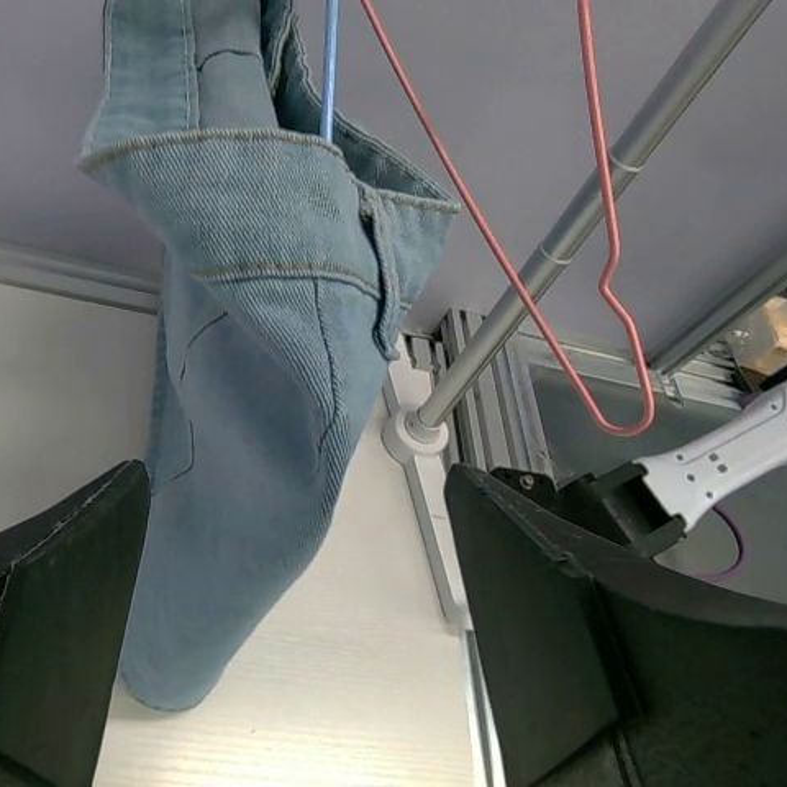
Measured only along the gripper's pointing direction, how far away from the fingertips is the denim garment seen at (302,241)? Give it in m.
It's 0.063 metres.

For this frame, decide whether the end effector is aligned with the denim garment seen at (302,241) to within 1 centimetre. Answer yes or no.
No.

